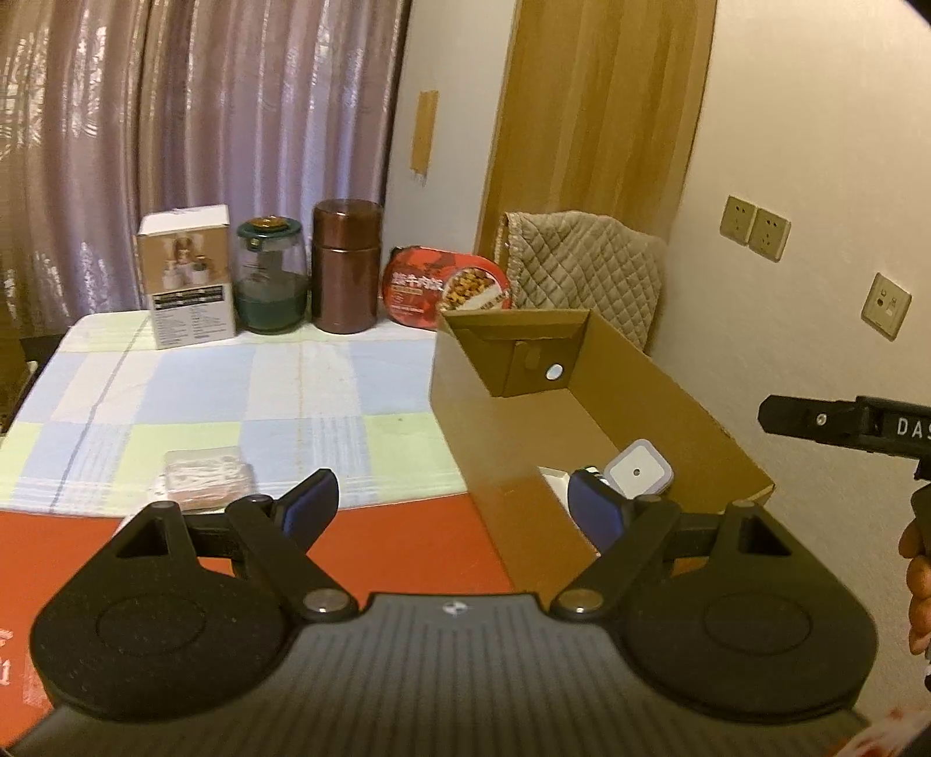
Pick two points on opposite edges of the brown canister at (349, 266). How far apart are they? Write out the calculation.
Actual size ≈ 10.4 cm
Opposite edges: (311, 265), (379, 267)
Size in the image = √((379 − 311)² + (267 − 265)²) = 68 px
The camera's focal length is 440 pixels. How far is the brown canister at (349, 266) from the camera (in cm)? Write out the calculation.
Depth = focal length × actual size / size in the image = 440 × 10.4 / 68 = 67.3 cm
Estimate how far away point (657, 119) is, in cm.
74.6
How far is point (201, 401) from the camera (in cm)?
48.2
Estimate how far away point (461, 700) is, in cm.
4.1
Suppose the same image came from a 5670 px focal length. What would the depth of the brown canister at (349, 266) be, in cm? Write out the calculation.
Depth = focal length × actual size / size in the image = 5670 × 10.4 / 68 = 867.2 cm
